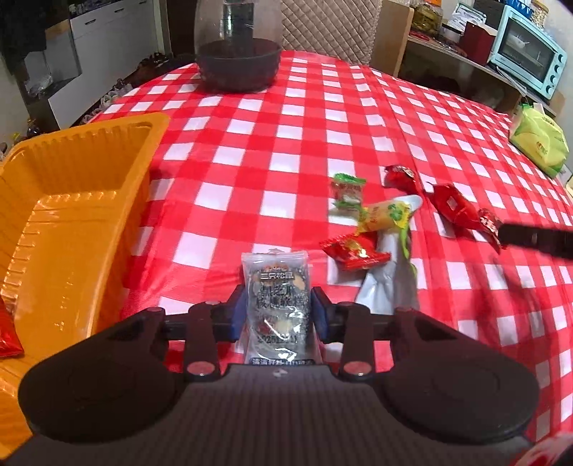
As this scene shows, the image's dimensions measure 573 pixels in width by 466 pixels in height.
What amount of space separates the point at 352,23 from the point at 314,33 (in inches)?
6.09

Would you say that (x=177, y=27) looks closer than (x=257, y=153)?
No

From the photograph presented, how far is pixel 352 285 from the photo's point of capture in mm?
185

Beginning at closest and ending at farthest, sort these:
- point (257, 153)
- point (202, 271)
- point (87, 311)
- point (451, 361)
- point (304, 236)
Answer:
1. point (451, 361)
2. point (87, 311)
3. point (202, 271)
4. point (304, 236)
5. point (257, 153)

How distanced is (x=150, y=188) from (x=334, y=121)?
231 millimetres

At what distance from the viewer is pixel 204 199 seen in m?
0.224

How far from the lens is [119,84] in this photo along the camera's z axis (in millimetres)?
1836

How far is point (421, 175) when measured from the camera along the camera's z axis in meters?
0.263

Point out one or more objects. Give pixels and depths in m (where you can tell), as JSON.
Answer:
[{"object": "orange tray", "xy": [67, 215], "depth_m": 0.207}, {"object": "green-and-white sweet", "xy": [347, 191], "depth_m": 0.223}, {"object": "red candy", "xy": [352, 251], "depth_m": 0.180}, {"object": "clear snack packet", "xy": [276, 301]}, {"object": "larger red packet", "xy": [452, 208], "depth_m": 0.212}, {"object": "yellow-green wrapper", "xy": [385, 217], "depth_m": 0.190}]

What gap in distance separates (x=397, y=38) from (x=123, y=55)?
7.790 ft

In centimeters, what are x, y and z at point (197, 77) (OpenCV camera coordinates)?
(-13.9, -25.2, 38.8)

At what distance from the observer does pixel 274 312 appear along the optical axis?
14.0cm

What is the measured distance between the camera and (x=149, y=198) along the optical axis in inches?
8.70

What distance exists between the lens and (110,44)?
1.565 meters

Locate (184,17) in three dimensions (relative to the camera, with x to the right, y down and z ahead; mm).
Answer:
(-1040, -2288, 2115)

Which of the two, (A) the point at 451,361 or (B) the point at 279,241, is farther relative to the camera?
(B) the point at 279,241

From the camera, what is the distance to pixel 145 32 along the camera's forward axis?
197.5 centimetres

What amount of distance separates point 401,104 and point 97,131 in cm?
42.5
